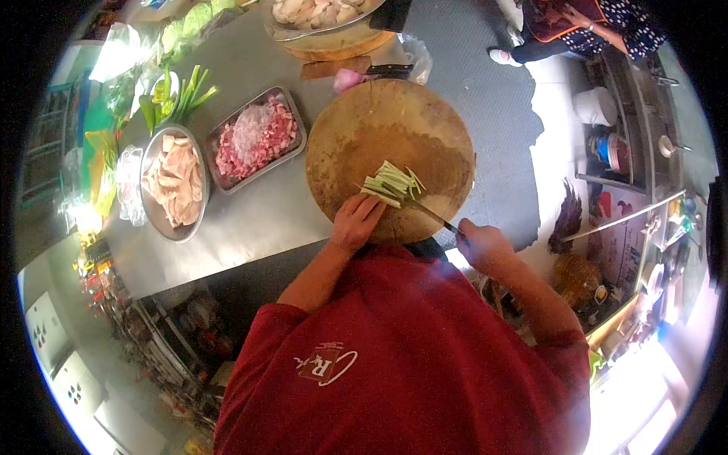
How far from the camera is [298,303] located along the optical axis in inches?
15.02

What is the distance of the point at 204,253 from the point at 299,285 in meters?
0.50

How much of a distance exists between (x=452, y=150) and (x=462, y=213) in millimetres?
915

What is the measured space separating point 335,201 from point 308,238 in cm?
20.2

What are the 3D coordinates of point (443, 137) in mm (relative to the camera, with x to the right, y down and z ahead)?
(153, -206, 444)

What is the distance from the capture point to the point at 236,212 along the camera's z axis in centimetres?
61.4

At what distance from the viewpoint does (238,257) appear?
0.65 meters

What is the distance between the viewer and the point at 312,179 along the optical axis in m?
0.49

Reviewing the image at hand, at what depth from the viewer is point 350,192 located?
19.62 inches

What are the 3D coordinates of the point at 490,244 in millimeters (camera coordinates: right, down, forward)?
(207, 16, 366)

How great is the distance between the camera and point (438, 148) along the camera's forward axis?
452mm

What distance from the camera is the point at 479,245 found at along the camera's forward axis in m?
0.37

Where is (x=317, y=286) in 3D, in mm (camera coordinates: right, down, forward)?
(-97, 94, 408)

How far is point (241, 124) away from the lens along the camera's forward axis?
0.44m

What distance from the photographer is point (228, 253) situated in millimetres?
645

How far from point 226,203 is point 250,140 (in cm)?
24.3

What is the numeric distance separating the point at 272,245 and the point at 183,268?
44.0 centimetres

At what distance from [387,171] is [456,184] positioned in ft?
0.50
